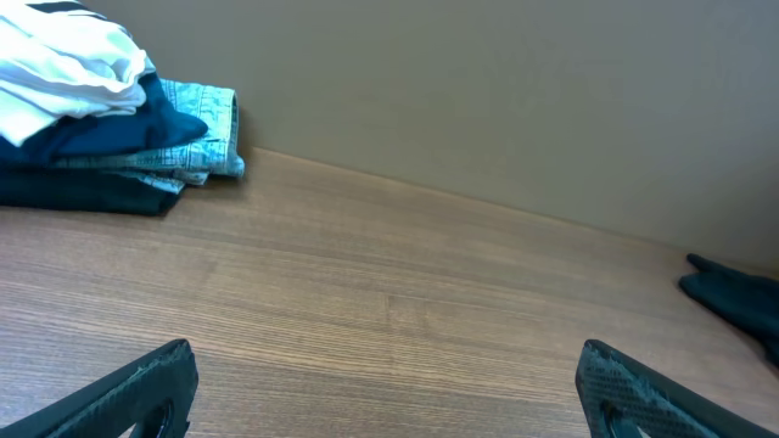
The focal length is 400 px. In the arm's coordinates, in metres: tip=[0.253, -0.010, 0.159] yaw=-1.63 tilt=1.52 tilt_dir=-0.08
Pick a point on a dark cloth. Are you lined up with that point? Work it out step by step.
Dark cloth: pixel (88, 190)
Going straight down, the gripper lands: below the picture
Offset right in the picture: about -0.246 m
Offset up in the picture: about 0.263 m
Picture right, in the arm's axes = (cos(yaw), sin(yaw)) = (cos(-1.63), sin(-1.63)) = (-0.059, -0.998)
Picture up, in the arm's axes = (-sin(yaw), cos(yaw)) = (0.998, -0.059)
Move = offset right * picture right + offset up * picture up = -0.246 * (-0.059, -0.998) + 0.263 * (0.998, -0.059) = (0.277, 0.230) m
New position = tip + move = (0.253, -0.010) + (0.277, 0.230) = (0.530, 0.220) m
Length of the move = sqrt(0.277^2 + 0.230^2) = 0.360 m
Lined up (within 0.02 m)? 0.360 >= 0.02, so no
